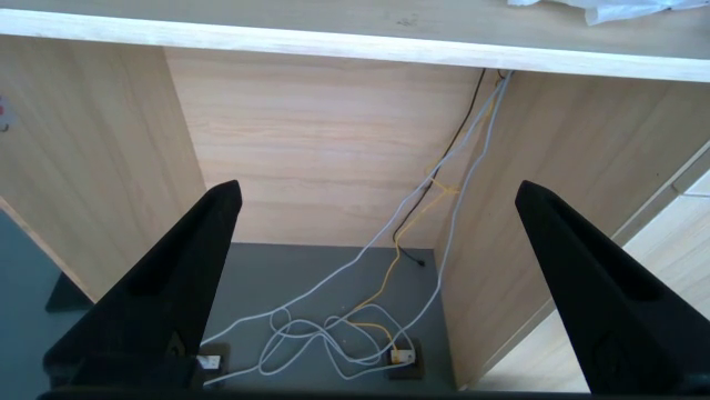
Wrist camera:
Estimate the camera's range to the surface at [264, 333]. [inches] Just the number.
42.4
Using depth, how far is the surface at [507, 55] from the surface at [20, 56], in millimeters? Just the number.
546
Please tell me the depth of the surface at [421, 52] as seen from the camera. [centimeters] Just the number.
26.9
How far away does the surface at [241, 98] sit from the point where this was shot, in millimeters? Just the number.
862
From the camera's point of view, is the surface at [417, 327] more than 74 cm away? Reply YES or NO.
YES.
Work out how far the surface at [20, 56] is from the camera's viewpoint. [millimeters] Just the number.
453
